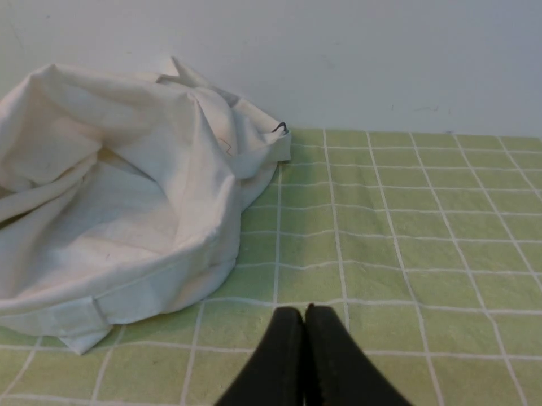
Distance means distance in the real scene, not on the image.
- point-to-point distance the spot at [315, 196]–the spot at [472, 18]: 0.222 metres
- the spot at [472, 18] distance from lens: 0.470 metres
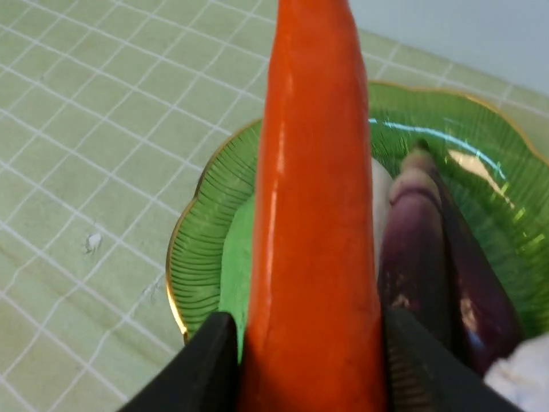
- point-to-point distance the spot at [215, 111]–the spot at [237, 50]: 0.074 metres
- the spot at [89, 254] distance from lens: 0.354 metres
